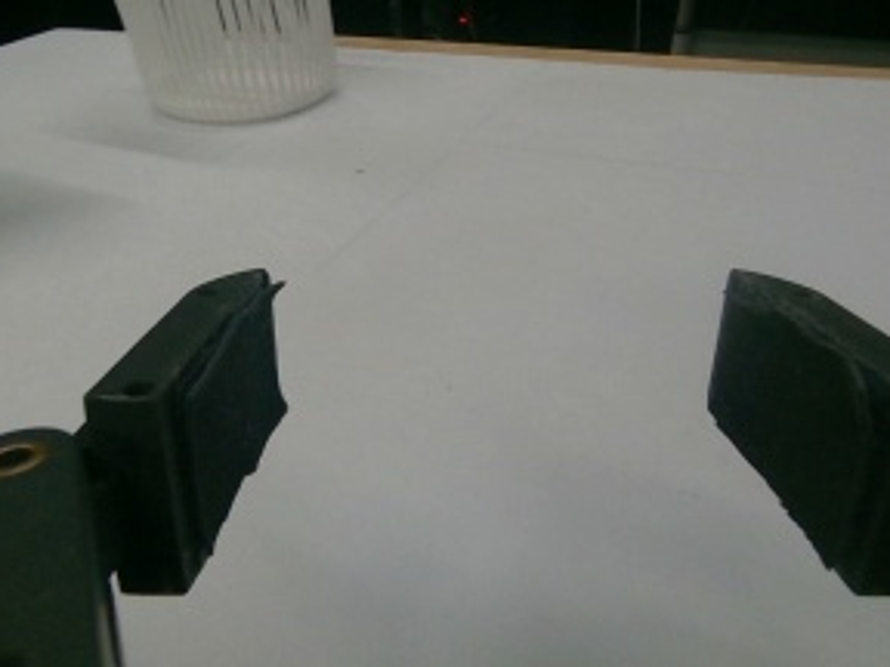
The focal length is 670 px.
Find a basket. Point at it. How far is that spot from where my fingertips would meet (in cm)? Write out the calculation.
Where the fingertips would meet: pixel (493, 335), depth ≈ 11.2 cm
Basket: pixel (220, 23), depth ≈ 36.5 cm
Forward = object depth − fingertip depth = 36.5 − 11.2 = 25.3 cm
Right of the fingertips ≈ -12.9 cm
Down from the fingertips ≈ -15.6 cm
Distance = √(forward² + right² + down²) = √(25.3² + (-12.9)² + (-15.6)²) = 32.4 cm
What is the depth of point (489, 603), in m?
0.15
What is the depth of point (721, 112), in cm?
36.5
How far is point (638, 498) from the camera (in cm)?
16.9
